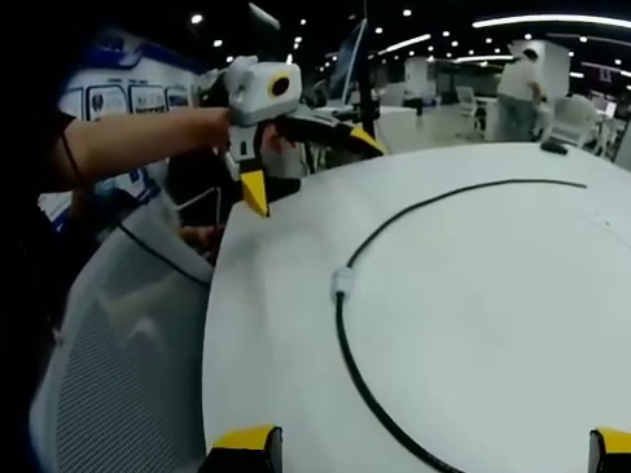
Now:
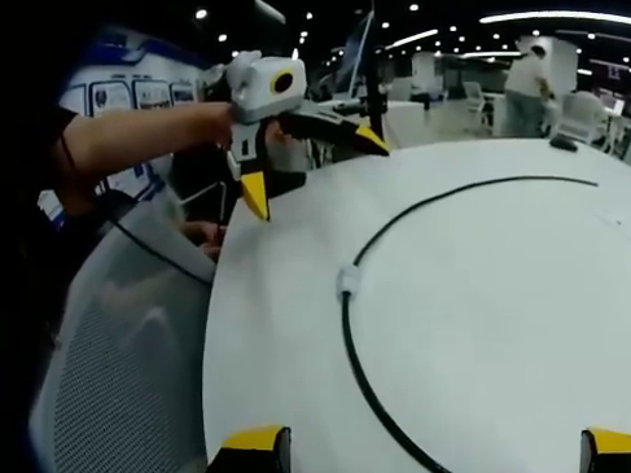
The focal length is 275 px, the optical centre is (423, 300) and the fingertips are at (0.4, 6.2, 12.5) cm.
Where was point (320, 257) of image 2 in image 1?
[315, 260]
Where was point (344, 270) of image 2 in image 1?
[337, 272]
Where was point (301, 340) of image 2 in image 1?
[297, 340]
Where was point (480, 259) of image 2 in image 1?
[470, 260]
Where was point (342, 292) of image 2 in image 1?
[336, 293]
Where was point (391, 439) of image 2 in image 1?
[388, 434]
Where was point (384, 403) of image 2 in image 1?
[379, 400]
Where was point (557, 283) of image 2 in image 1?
[546, 282]
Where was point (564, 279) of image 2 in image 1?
[553, 278]
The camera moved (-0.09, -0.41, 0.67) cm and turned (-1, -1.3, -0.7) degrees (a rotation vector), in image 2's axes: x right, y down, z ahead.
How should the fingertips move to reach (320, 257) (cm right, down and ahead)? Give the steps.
In image 1: (315, 260)
Lens distortion: small
Without the rotation = (315, 260) rotated by (1, 1.3, 0.7) degrees = (322, 254)
Shift in y = 254 - 257 = -3 px, too small to triangulate
Estimated depth ≈ 30.2 cm
Right of the camera ≈ -12.0 cm
Down from the camera ≈ -5.0 cm
From the fingertips = (right, down, depth) - fingertips = (-12.0, -5.0, 30.2) - (0.4, 6.2, 12.5) = (-12.4, -11.2, 17.7) cm
Would the fingertips close on that exact spot? no
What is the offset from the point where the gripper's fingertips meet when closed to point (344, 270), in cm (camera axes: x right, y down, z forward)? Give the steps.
In image 1: (337, 272)
Lens distortion: small
Without the rotation = (337, 272) rotated by (1, 1.3, 0.7) degrees = (344, 266)
Shift in y = 266 - 270 = -4 px, too small to triangulate
Estimated depth ≈ 26.6 cm
Right of the camera ≈ -7.9 cm
Down from the camera ≈ -3.0 cm
From the fingertips = (right, down, depth) - fingertips = (-7.9, -3.0, 26.6) - (0.4, 6.2, 12.5) = (-8.3, -9.2, 14.1) cm
Would the fingertips close on that exact spot? no
